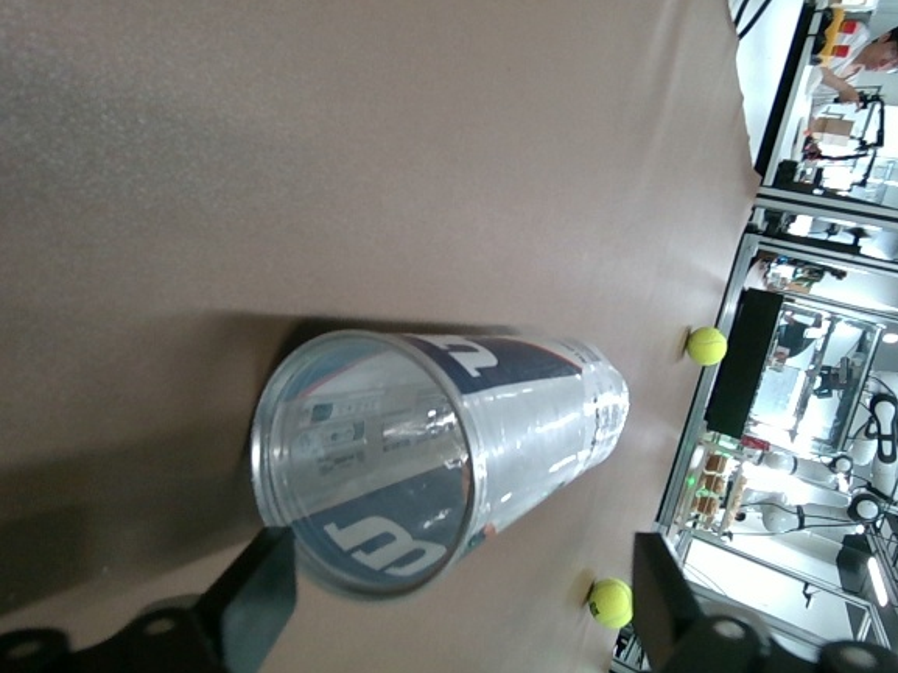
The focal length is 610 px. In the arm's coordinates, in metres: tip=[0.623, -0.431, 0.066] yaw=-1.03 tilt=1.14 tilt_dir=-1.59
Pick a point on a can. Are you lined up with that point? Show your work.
Can: at (444, 435)
Where the gripper would land, going straight down: (317, 499)
Error right in the picture ≈ 0.038 m
Error up in the picture ≈ 0.005 m
Picture right, in the arm's axes = (cos(yaw), sin(yaw)) = (cos(-1.03), sin(-1.03)) = (0.515, -0.857)
Picture up, in the arm's axes = (-sin(yaw), cos(yaw)) = (0.857, 0.515)
Move = error right · picture right + error up · picture up = 0.038 · (0.515, -0.857) + 0.005 · (0.857, 0.515) = (0.024, -0.030) m
New position = tip + move = (0.623, -0.431) + (0.024, -0.030) = (0.647, -0.461) m
Length of the move = √(0.024² + (-0.030)²) = 0.038 m
Lined up (within 0.02 m)? 0.038 ≥ 0.02, so no
